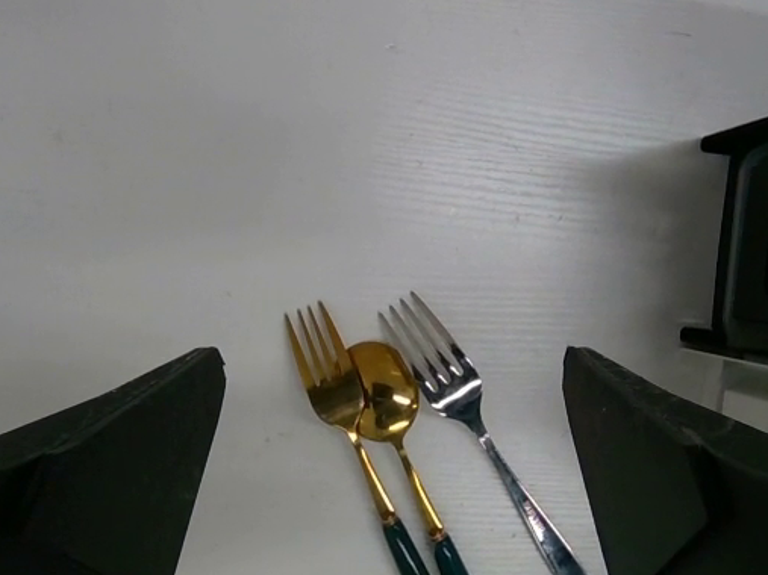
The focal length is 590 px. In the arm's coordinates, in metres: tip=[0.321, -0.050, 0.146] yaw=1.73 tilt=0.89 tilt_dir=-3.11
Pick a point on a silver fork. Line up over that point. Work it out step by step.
Silver fork: pixel (449, 385)
Where the gripper would land: (355, 327)
Error right in the picture ≈ 0.044 m
Error up in the picture ≈ -0.028 m
Picture right, in the arm's axes = (cos(yaw), sin(yaw)) = (cos(1.73), sin(1.73)) = (-0.159, 0.987)
Picture up, in the arm's axes = (-sin(yaw), cos(yaw)) = (-0.987, -0.159)
Move = error right × picture right + error up × picture up = 0.044 × (-0.159, 0.987) + (-0.028) × (-0.987, -0.159) = (0.021, 0.048) m
Goal = tip + move = (0.321, -0.050) + (0.021, 0.048) = (0.342, -0.002) m
Length of the move = √(0.021² + 0.048²) = 0.052 m
Lined up before moving (within 0.02 m)? 0.052 ≥ 0.02, so no
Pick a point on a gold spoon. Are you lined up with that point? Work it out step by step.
Gold spoon: pixel (393, 400)
Where the gripper would land: (355, 327)
Error right in the picture ≈ 0.017 m
Error up in the picture ≈ -0.034 m
Picture right, in the arm's axes = (cos(yaw), sin(yaw)) = (cos(1.73), sin(1.73)) = (-0.159, 0.987)
Picture up, in the arm's axes = (-sin(yaw), cos(yaw)) = (-0.987, -0.159)
Move = error right × picture right + error up × picture up = 0.017 × (-0.159, 0.987) + (-0.034) × (-0.987, -0.159) = (0.031, 0.022) m
Goal = tip + move = (0.321, -0.050) + (0.031, 0.022) = (0.352, -0.028) m
Length of the move = √(0.031² + 0.022²) = 0.038 m
Lined up (within 0.02 m)? 0.038 ≥ 0.02, so no
